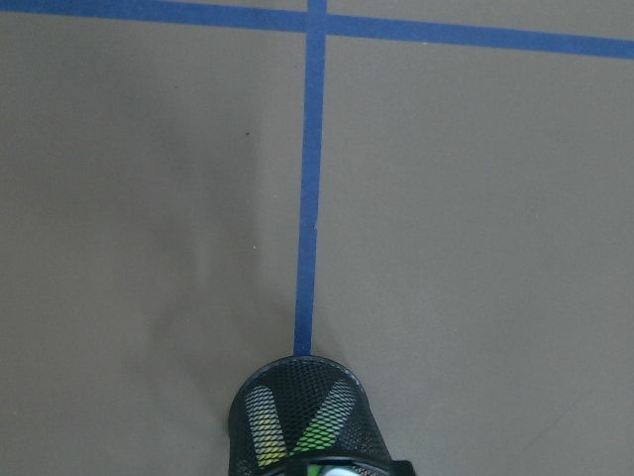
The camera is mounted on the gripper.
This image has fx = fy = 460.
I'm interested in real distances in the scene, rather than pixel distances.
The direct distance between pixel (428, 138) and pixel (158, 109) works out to 143 millimeters.
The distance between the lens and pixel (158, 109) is 232 millimeters.
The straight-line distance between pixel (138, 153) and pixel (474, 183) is 182 millimeters.
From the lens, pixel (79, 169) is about 232 millimeters away.
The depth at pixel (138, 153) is 234 millimeters.
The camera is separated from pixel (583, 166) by 267 millimeters.
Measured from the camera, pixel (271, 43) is 233 millimeters away.
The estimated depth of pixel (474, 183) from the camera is 260 millimeters.
